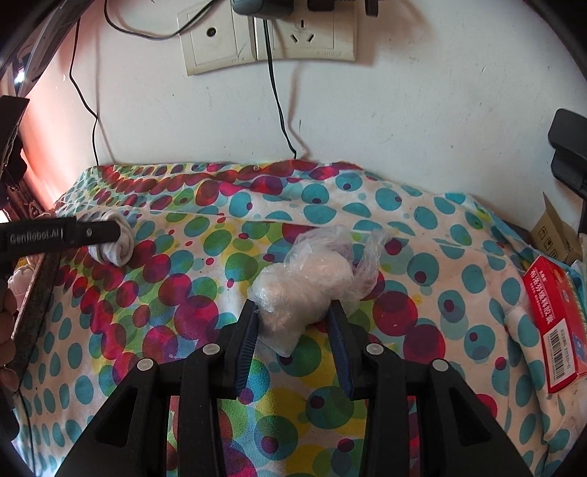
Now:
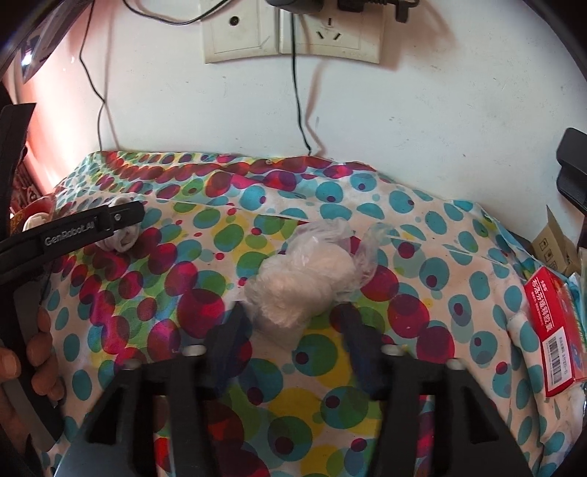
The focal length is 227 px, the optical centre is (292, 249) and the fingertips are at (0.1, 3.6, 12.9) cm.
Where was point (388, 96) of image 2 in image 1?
[367, 93]
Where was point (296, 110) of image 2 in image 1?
[278, 114]
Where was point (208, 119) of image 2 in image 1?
[195, 130]
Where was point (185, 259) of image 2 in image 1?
[179, 272]
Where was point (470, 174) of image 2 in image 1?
[459, 165]
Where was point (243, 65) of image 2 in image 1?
[223, 74]
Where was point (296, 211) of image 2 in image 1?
[280, 213]
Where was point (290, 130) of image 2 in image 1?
[275, 135]
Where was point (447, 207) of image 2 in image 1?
[437, 201]
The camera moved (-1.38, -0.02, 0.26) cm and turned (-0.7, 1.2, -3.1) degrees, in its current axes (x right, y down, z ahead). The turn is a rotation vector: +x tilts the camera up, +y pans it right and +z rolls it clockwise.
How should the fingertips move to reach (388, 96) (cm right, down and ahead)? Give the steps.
Match in image 1: (367, 93)
Lens distortion: too large to triangulate
Depth ≈ 14.8 cm
Right of the camera ≈ 8.2 cm
Down from the camera ≈ -13.2 cm
Offset = (right, down, depth) − fingertips = (8.2, -13.2, 14.8) − (0.1, 3.6, 12.9) = (8.1, -16.8, 1.9) cm
Between the fingers? no
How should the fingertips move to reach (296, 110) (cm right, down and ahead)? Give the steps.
Match in image 1: (278, 114)
Lens distortion: too large to triangulate
Depth ≈ 18.8 cm
Right of the camera ≈ 0.4 cm
Down from the camera ≈ -13.4 cm
Offset = (right, down, depth) − fingertips = (0.4, -13.4, 18.8) − (0.1, 3.6, 12.9) = (0.3, -17.0, 5.9) cm
Between the fingers? no
